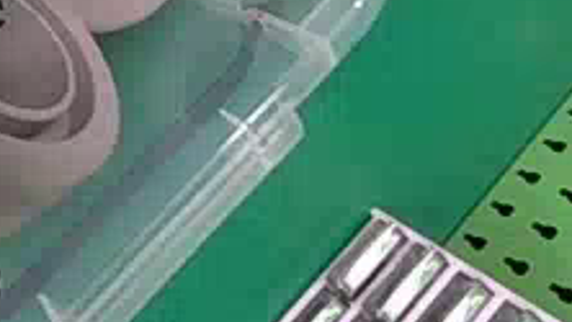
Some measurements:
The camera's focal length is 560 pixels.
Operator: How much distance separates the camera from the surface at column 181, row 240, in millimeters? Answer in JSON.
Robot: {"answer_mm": 205}
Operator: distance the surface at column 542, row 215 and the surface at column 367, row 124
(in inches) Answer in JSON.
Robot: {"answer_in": 10.5}
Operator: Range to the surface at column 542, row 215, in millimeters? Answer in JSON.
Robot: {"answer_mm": 622}
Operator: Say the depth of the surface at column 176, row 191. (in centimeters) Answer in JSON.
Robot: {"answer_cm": 19.6}
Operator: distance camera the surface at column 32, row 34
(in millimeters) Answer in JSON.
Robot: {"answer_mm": 188}
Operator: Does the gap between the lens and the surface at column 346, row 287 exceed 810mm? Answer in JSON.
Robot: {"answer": false}
